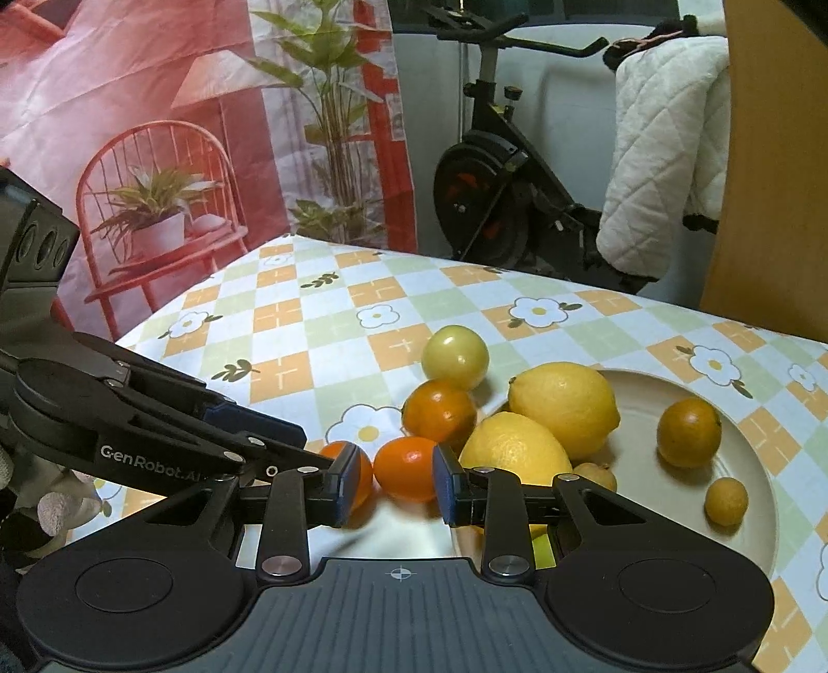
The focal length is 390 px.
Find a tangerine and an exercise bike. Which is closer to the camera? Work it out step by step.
Tangerine: at (403, 461), depth ≈ 19.7 cm
Exercise bike: at (501, 204), depth ≈ 109.2 cm
Depths: 19.7 < 109.2
Closer: tangerine
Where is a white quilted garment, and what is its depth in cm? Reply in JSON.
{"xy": [671, 89], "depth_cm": 38.9}
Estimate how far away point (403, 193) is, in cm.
105.2
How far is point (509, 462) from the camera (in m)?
0.159
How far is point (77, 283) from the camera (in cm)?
67.8
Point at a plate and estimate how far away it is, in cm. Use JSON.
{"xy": [665, 489], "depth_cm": 17.5}
